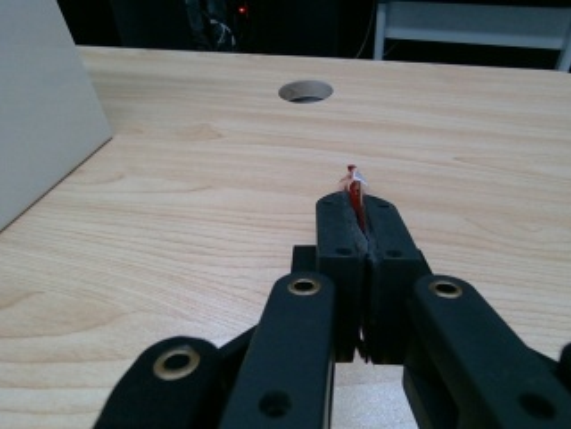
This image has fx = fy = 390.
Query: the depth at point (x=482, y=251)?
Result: Depth: 0.19 meters.
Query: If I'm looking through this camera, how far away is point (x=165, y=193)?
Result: Its depth is about 0.26 meters.
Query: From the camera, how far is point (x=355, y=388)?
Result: 0.15 meters from the camera.
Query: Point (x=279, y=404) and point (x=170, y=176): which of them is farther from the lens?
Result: Point (x=170, y=176) is farther.
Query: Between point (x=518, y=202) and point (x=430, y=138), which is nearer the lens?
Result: Looks like point (x=518, y=202).
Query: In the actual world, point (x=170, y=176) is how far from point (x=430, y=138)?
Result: Best guess: 0.19 meters.
